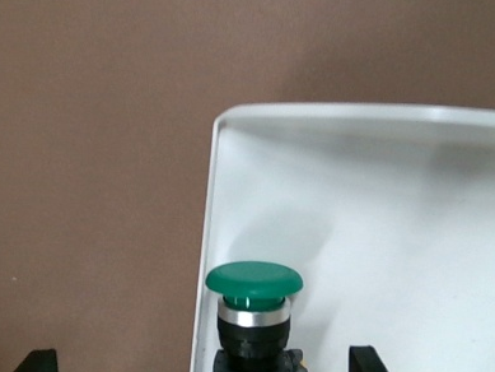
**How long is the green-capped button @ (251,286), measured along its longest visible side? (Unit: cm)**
3.6 centimetres

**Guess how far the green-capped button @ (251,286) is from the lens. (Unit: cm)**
18.4 centimetres

